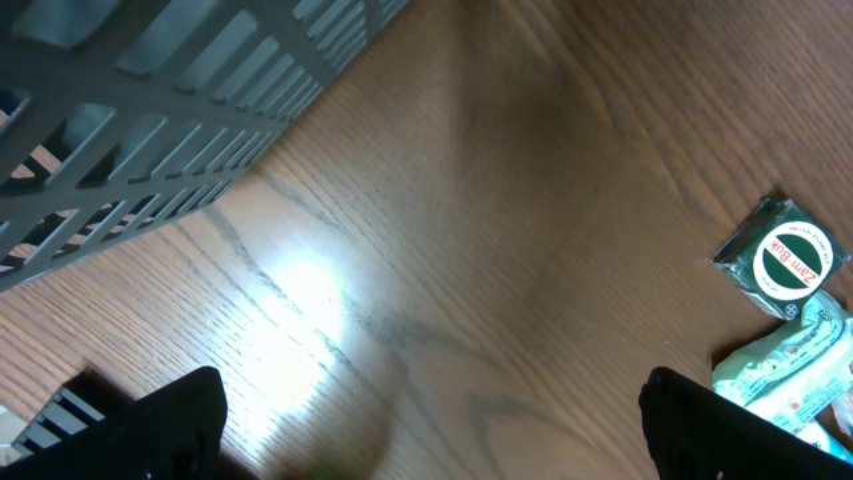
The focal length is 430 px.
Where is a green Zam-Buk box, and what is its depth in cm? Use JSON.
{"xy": [780, 255], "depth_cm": 29.7}
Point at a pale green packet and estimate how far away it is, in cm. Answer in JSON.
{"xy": [775, 358], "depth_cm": 30.5}
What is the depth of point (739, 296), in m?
0.327
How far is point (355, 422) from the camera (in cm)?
32.9
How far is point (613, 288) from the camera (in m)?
0.322
